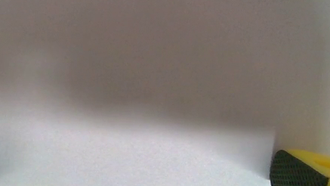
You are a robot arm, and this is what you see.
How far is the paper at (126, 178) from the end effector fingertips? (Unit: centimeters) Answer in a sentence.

Distance from the claw tips to the paper at (126, 178) is estimated at 0.7 cm.

